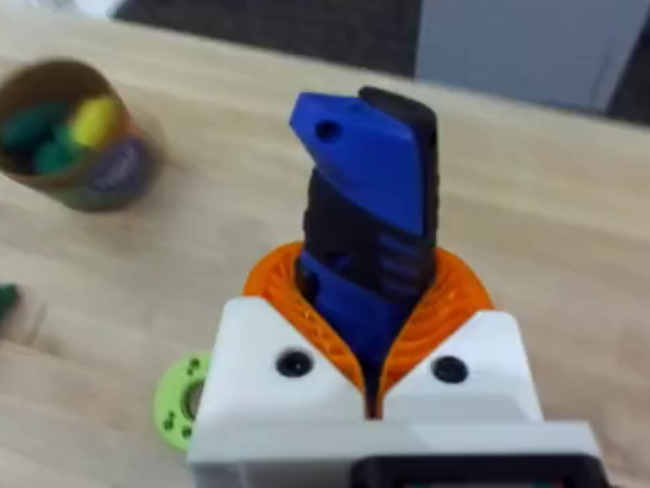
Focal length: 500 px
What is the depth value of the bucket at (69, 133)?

Depth: 519 millimetres.

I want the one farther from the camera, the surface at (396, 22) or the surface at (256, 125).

I'd go with the surface at (396, 22).

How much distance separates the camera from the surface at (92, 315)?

Its depth is about 537 millimetres.

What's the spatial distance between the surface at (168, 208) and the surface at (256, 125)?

About 142 millimetres.

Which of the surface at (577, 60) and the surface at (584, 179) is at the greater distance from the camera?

The surface at (577, 60) lies farther out.

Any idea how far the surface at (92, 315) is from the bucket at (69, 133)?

It's about 188 millimetres.

